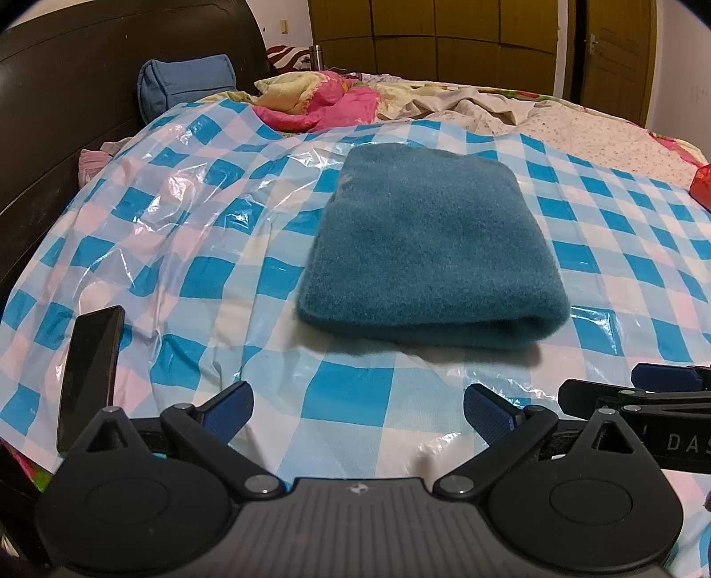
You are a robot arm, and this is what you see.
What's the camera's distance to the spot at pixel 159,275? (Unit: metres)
0.333 m
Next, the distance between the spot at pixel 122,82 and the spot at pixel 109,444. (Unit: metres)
0.898 m
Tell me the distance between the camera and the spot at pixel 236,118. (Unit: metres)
0.546 m
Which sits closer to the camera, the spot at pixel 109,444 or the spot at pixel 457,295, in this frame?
the spot at pixel 109,444
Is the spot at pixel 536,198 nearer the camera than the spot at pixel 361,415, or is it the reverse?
the spot at pixel 361,415
